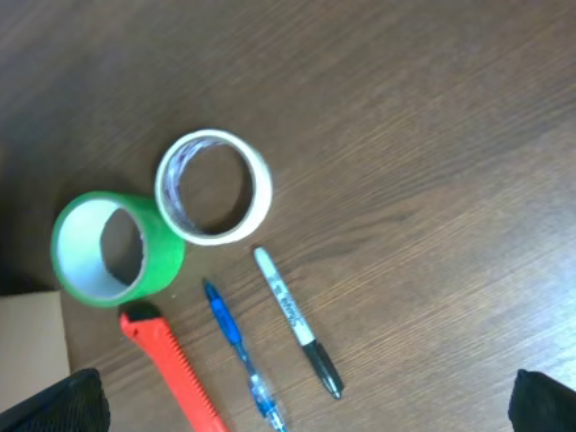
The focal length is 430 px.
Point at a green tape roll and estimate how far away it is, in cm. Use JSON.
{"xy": [89, 282], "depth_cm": 34.9}
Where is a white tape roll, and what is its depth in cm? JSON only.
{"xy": [206, 138], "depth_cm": 33.9}
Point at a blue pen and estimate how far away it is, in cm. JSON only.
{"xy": [259, 386], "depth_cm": 35.4}
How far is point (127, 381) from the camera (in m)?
0.38
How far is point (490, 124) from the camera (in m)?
0.32
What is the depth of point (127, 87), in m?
0.37
